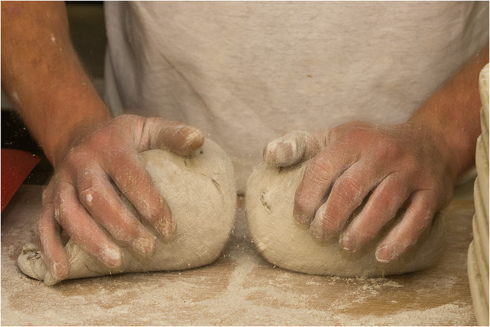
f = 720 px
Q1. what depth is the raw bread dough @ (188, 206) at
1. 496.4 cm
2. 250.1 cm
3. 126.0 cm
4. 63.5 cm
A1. 4

